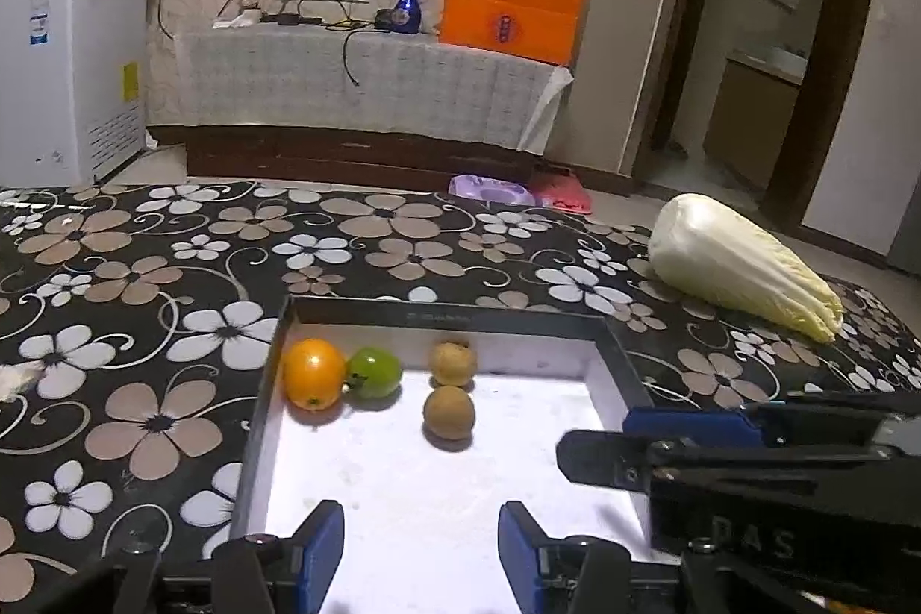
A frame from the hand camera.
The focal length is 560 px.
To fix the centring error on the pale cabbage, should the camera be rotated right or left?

Right.

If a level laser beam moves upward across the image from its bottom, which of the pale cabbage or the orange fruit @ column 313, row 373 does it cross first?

The orange fruit.

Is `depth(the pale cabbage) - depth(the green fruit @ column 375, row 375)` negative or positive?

Positive.

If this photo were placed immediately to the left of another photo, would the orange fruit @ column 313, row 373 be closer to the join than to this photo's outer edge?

No.

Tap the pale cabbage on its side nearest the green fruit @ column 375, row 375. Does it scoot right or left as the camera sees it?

Right.

